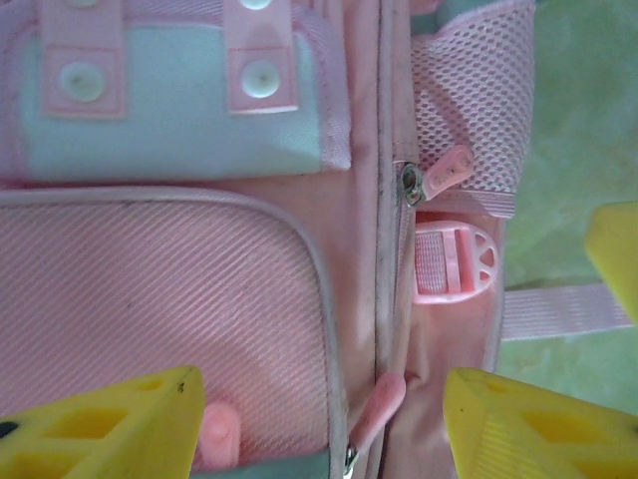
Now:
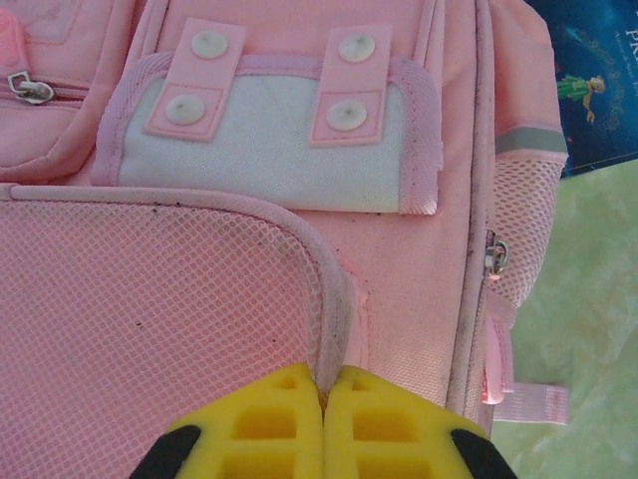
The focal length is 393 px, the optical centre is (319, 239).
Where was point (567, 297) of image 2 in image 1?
[579, 147]
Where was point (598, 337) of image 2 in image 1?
[628, 190]
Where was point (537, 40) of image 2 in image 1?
out of view
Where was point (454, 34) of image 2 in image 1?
out of view
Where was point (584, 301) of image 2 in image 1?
[602, 148]
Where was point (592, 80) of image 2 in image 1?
out of view
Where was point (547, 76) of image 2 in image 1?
out of view
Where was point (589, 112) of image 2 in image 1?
out of view
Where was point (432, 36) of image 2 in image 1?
out of view
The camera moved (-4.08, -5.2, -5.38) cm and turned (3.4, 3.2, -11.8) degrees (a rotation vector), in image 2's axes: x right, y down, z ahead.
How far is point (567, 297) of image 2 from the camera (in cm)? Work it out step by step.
Match in image 1: (579, 147)
Lens distortion: small
Without the rotation = (579, 147) rotated by (-3.4, -3.2, 11.8) degrees = (557, 224)
Parallax in y = 224 - 297 = -73 px
Pixels from centre = 224 - 239 = -15 px
Depth = (focal length × move down - pixels from centre × move ahead) / parallax = (393 × (-5.2) - (-15) × (-5.38)) / (-73) = (-2043.6 - 80.7) / (-73) = -2124.3 / (-73) = 29.1 cm
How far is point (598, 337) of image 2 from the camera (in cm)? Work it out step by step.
Match in image 1: (628, 190)
Lens distortion: small
Without the rotation = (628, 190) rotated by (-3.4, -3.2, 11.8) degrees = (595, 274)
Parallax in y = 274 - 337 = -63 px
Pixels from centre = 274 - 239 = 35 px
Depth = (focal length × move down - pixels from centre × move ahead) / parallax = (393 × (-5.2) - 35 × (-5.38)) / (-63) = (-2043.6 - (-188.3)) / (-63) = -1855.3 / (-63) = 29.4 cm
